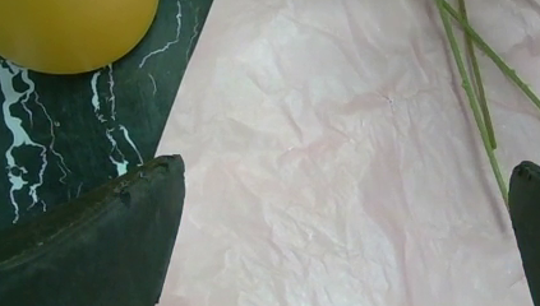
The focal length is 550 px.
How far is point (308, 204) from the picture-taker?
1.354 ft

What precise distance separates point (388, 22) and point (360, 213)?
0.153 meters

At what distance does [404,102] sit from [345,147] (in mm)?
61

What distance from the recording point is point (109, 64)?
0.402m

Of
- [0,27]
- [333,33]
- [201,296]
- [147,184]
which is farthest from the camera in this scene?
[333,33]

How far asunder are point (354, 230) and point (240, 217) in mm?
85

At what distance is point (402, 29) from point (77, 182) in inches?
10.41

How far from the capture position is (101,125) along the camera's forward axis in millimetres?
399

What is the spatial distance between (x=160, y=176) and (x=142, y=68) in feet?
0.925

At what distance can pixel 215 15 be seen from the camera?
406 millimetres

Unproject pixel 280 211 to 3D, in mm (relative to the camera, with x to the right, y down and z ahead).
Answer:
(9, 41, 409)

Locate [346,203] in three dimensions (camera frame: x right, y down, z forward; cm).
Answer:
(5.9, 3.8, 41.8)

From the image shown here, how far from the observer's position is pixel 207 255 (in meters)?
0.396

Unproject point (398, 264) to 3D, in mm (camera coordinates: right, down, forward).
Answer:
(99, 85, 419)

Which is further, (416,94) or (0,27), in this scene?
(416,94)

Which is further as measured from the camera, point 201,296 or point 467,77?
point 467,77

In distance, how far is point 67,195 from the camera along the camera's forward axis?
396 millimetres

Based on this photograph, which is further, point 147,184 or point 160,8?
point 160,8

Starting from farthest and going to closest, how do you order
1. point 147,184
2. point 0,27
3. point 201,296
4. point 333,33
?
point 333,33 → point 201,296 → point 0,27 → point 147,184

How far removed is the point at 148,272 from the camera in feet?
0.438

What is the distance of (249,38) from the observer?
1.351ft

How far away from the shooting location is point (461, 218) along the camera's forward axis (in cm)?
43.4

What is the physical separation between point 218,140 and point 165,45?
0.079m
